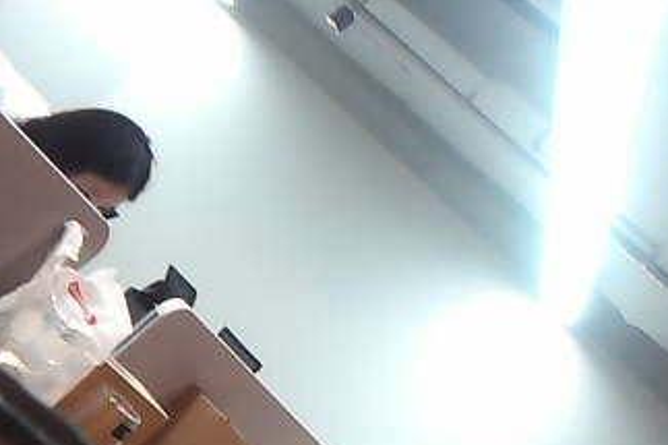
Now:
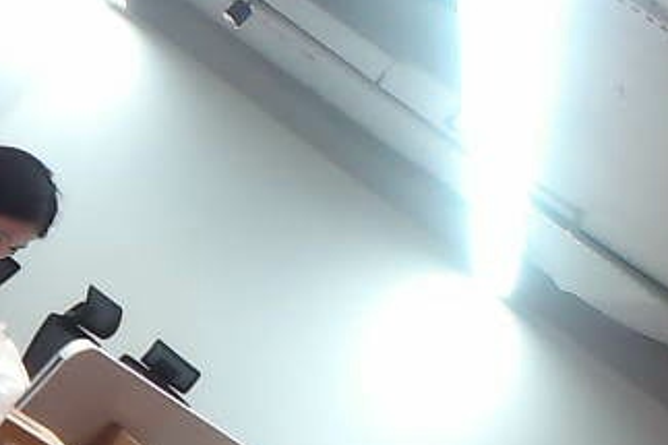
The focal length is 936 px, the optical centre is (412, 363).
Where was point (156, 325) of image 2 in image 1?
[222, 316]
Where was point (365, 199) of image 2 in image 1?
[442, 213]
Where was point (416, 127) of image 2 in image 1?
[502, 146]
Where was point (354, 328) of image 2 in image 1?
[417, 338]
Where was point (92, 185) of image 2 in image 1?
[183, 166]
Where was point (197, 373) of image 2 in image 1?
[258, 364]
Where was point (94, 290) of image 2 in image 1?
[173, 270]
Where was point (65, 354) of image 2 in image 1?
[160, 311]
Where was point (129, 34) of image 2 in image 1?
[233, 31]
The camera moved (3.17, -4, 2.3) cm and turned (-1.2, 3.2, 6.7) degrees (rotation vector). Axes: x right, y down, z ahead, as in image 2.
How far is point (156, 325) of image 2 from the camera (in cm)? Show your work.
Same point in image 1: (222, 316)
Lens distortion: small
Corrected for the turn = (222, 316) rotated by (1.2, -3.2, -6.7) degrees = (161, 322)
Shift in x = 161 - 156 = 5 px, too small to triangulate
Depth by eye ≈ 487.0 cm
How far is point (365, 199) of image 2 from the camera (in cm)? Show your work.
Same point in image 1: (442, 213)
Lens distortion: small
Corrected for the turn = (442, 213) rotated by (1.2, -3.2, -6.7) degrees = (371, 193)
Shift in x = 371 - 365 = 6 px, too small to triangulate
Depth by eye ≈ 519.6 cm
